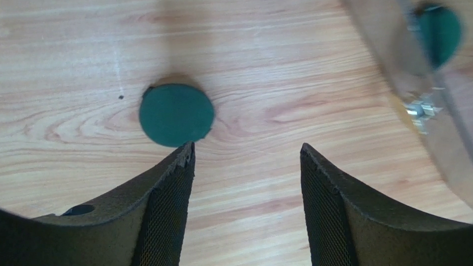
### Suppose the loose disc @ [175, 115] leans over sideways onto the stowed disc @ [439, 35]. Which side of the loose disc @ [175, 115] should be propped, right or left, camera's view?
Right

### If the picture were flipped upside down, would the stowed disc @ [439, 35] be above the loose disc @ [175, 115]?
No

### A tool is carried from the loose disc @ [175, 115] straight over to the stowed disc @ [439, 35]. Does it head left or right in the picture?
Right

